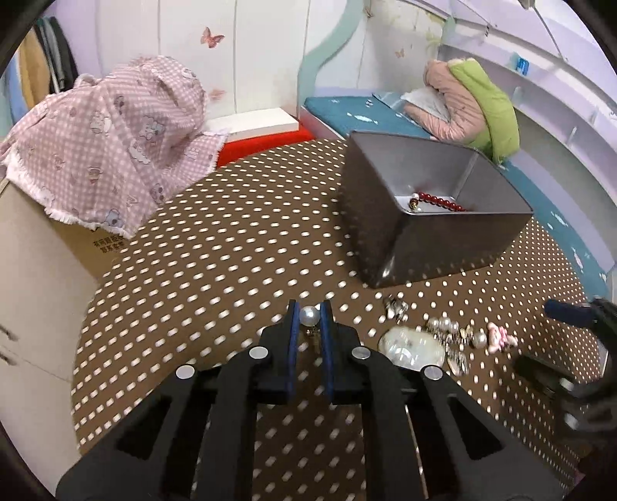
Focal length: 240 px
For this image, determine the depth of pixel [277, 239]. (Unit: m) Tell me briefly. The camera depth at pixel [277, 239] is 0.176 metres.
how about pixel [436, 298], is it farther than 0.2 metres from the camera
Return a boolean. false
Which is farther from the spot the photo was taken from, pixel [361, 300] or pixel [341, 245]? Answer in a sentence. Of pixel [361, 300] and pixel [341, 245], the more remote from the camera is pixel [341, 245].
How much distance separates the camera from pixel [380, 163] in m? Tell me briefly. Pixel [380, 163] is at a depth of 0.182 metres.
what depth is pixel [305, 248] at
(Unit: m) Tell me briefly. The distance between the lens and pixel [305, 248] is 0.172 metres.
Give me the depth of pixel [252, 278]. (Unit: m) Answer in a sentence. In this image, the depth of pixel [252, 278] is roughly 0.153 metres.
